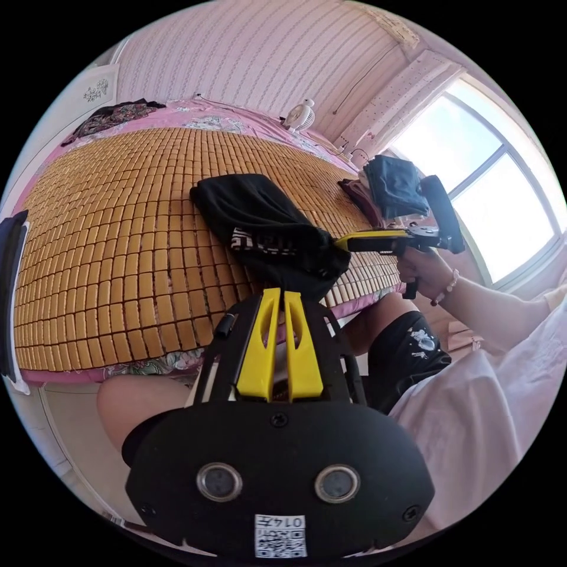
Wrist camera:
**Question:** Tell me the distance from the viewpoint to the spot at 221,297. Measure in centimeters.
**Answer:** 23.0

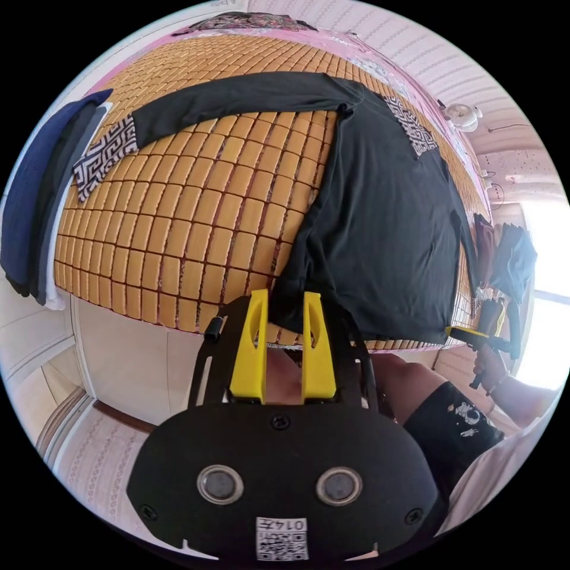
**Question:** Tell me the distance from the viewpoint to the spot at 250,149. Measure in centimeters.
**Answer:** 15.3

